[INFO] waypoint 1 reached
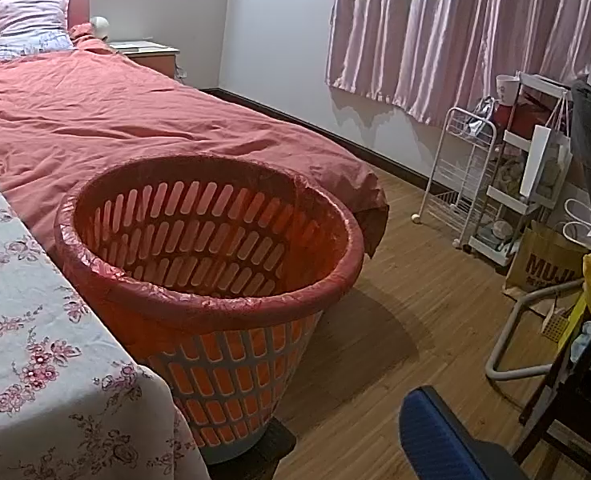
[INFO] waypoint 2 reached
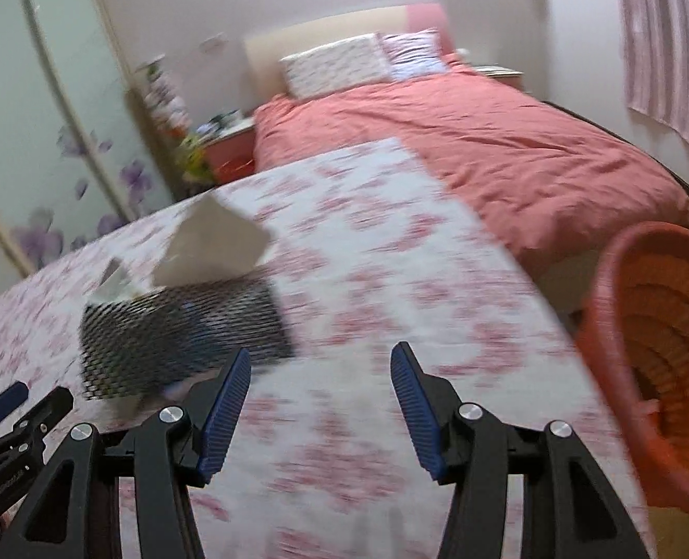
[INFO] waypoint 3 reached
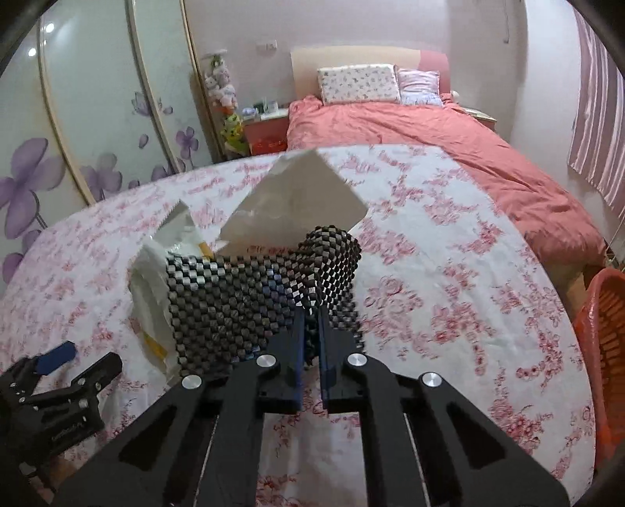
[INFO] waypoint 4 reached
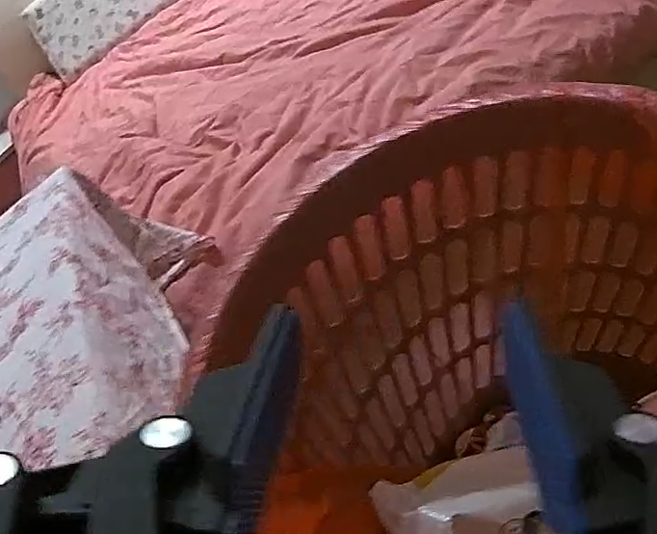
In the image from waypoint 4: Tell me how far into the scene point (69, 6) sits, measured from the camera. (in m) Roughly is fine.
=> 1.9 m.
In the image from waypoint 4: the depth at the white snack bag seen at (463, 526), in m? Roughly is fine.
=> 0.3 m.
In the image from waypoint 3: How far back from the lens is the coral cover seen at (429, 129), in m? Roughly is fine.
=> 1.2 m.
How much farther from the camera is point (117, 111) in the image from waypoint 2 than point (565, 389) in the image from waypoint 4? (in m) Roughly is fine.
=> 1.4 m.
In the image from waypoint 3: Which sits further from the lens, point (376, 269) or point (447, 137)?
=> Point (447, 137).
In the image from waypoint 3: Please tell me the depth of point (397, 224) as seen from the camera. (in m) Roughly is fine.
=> 0.2 m.
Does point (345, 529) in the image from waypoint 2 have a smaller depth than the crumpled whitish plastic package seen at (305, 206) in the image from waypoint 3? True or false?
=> True.
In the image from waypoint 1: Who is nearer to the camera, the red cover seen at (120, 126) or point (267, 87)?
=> The red cover seen at (120, 126).
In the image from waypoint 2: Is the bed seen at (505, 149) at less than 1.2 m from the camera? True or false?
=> True.
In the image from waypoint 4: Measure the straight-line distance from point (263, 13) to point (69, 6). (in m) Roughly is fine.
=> 1.0 m.
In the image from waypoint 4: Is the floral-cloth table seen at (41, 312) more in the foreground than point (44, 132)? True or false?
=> True.
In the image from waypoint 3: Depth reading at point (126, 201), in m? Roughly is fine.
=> 0.3 m.
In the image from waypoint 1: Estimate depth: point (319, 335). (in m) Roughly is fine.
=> 1.5 m.
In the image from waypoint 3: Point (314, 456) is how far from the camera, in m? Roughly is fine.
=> 0.1 m.
